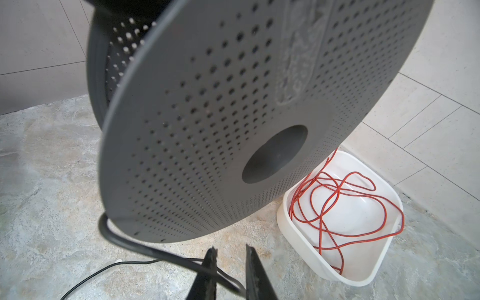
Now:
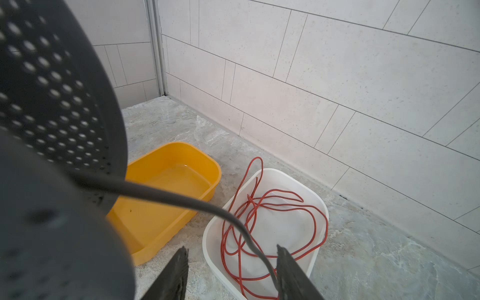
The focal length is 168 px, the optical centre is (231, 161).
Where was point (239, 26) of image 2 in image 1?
out of view
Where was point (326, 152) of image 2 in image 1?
[402, 146]
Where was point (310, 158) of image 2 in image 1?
[378, 150]
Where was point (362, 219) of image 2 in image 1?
[427, 221]
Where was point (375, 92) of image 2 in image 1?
out of view
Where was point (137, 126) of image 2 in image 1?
hidden
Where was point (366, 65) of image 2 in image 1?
out of view
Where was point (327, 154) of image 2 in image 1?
[403, 148]
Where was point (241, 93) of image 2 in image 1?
hidden
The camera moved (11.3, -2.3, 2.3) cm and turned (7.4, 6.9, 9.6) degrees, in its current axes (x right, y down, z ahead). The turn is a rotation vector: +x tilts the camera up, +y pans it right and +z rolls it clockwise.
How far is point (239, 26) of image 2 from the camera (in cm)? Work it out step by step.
Same point in image 1: out of view, so can't triangulate
Depth by eye ≈ 44.0 cm
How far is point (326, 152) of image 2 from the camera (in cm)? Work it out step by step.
Same point in image 1: (402, 146)
Lens distortion: small
Without the rotation = (402, 146) rotated by (-7.4, -6.9, -9.6) degrees = (361, 145)
Disparity in x = 361 − 326 = 35 px
Pixels from centre = 361 − 231 = 130 px
Depth = (focal length × move right − pixels from centre × move ahead) ÷ disparity = (168 × 11.3 − 130 × 2.3) ÷ 35 = (1898.4 − 299) ÷ 35 = 1599.4 ÷ 35 = 45.7 cm
